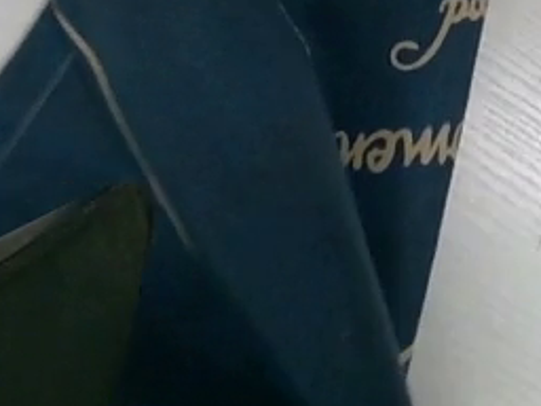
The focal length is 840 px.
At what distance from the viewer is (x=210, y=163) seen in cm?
29.7

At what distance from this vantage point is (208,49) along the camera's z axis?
0.295m

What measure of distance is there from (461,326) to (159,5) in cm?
16.1

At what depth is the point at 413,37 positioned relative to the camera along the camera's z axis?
0.313 metres

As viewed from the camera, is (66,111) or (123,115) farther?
(66,111)

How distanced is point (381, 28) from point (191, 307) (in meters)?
0.123

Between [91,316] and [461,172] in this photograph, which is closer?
[91,316]

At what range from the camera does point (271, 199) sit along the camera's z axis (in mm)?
295

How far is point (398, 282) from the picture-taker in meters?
0.317

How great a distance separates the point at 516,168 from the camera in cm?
31.0

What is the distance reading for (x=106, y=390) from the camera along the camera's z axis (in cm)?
14.1

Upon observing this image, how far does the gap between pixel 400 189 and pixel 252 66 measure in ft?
0.239

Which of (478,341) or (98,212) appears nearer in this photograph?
(98,212)

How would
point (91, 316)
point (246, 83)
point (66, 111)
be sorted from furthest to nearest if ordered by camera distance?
1. point (66, 111)
2. point (246, 83)
3. point (91, 316)

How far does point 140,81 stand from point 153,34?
0.67 inches

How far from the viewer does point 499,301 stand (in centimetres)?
31.3

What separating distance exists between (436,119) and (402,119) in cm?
1.3

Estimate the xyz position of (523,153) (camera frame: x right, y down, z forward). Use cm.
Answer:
(9.6, -1.8, 30.9)

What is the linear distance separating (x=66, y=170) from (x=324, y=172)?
0.105m

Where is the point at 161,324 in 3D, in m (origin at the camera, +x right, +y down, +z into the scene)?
(-0.037, 0.042, 0.312)

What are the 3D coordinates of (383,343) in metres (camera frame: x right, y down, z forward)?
(0.040, 0.049, 0.298)

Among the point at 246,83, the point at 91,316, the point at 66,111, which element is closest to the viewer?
the point at 91,316

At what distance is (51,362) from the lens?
12.0 centimetres
